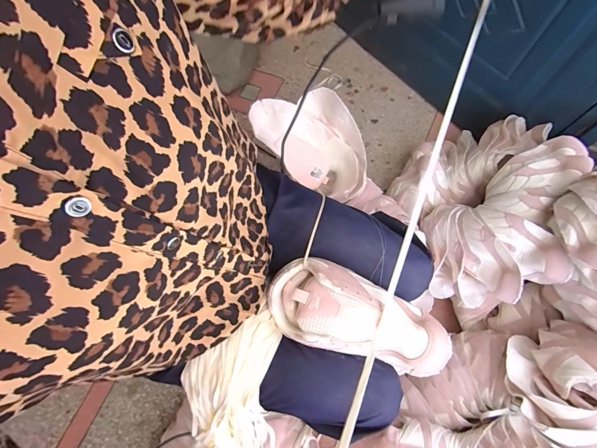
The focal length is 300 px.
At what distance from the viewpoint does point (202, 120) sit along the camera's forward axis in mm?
234

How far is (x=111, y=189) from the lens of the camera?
18.2 centimetres

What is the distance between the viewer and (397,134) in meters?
0.992

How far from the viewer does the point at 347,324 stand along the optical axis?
38.1 centimetres

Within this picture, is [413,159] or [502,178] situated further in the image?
[413,159]

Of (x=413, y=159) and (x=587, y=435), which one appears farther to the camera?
(x=413, y=159)

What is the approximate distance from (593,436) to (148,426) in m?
0.966

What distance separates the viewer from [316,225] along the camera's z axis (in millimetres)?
438

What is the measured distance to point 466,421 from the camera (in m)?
0.636

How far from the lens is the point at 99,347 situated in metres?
0.203

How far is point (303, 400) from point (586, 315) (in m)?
0.568

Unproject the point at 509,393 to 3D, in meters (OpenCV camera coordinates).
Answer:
(0.436, 0.351, 0.619)

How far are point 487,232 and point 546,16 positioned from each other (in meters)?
0.455

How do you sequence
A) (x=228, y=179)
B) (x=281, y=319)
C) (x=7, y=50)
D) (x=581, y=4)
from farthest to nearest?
(x=581, y=4), (x=281, y=319), (x=228, y=179), (x=7, y=50)

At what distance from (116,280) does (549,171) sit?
82.5 cm

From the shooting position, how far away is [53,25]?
5.49 inches

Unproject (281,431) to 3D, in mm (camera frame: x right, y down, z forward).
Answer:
(-36, 443, 639)

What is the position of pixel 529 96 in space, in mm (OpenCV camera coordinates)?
(563, -311, 730)

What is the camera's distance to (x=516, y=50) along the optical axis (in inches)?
27.11

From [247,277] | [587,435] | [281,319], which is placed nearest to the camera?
[247,277]

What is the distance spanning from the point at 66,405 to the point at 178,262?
3.064 feet

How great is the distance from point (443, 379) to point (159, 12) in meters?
0.790

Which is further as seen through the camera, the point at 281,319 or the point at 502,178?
the point at 502,178
